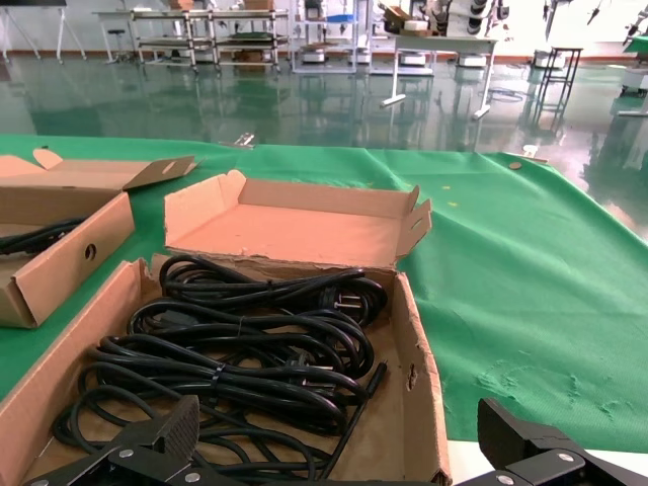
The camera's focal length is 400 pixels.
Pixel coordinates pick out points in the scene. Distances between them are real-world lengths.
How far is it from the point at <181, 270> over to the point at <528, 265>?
34.4 cm

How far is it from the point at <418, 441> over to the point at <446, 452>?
3.5 cm

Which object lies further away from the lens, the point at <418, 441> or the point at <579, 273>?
the point at <579, 273>

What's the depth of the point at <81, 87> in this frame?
446.8 cm

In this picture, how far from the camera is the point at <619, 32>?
403.0 cm

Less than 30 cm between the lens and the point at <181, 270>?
no

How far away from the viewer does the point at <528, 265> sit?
41.0 cm

